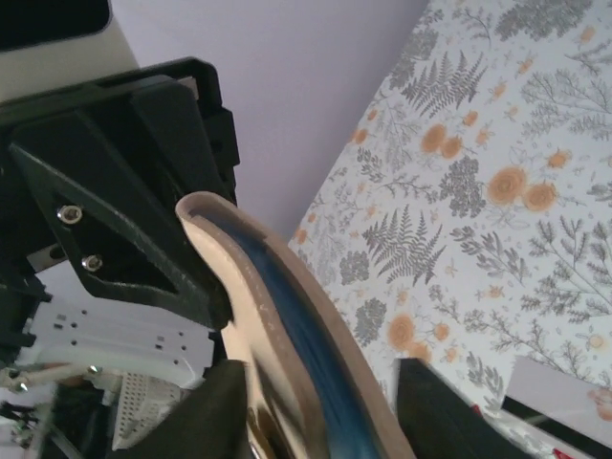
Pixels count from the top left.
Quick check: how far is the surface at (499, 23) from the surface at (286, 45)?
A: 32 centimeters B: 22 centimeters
A
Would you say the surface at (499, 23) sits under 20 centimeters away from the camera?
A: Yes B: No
B
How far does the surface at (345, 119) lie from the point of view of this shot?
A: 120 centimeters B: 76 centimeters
B
